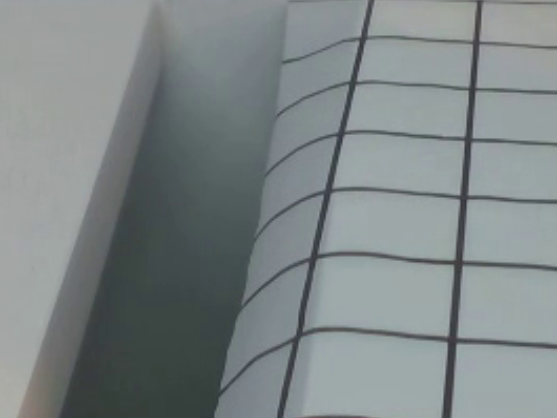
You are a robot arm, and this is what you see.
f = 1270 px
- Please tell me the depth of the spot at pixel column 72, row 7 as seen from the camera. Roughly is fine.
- 582 mm
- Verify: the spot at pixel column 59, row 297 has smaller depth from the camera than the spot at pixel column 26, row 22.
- Yes
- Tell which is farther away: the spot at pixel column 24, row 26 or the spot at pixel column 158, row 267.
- The spot at pixel column 158, row 267
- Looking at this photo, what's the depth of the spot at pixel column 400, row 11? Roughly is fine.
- 563 mm
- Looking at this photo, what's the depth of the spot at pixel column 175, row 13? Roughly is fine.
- 592 mm
